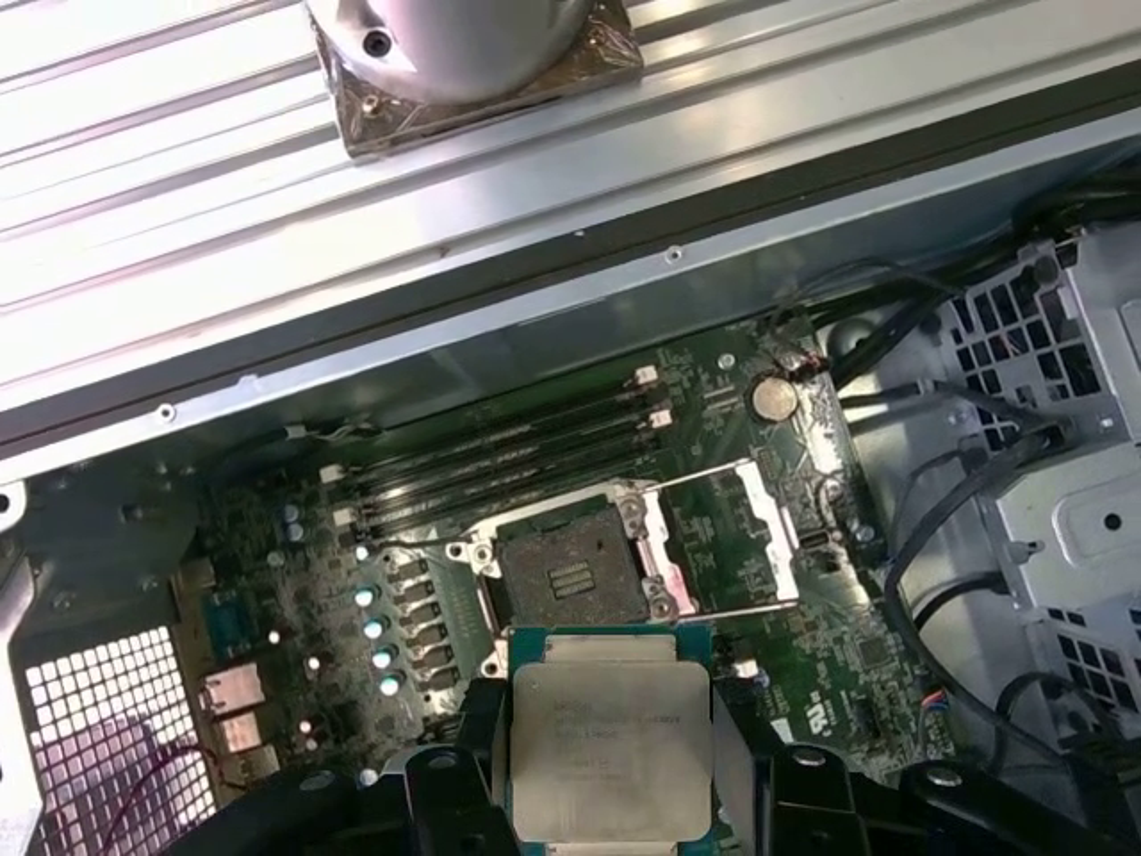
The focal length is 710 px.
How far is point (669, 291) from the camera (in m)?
0.241
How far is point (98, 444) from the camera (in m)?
0.183
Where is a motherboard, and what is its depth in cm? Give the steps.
Position in the image: (674, 482)
Endpoints: (207, 702), (882, 534)
Size in pixels = √((882 - 207)² + (702 - 534)²) = 696 px
Actual size ≈ 30.3 cm
Depth = focal length · actual size / size in pixels = 710 · 30.3 / 696 = 30.9 cm
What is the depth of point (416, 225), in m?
0.365
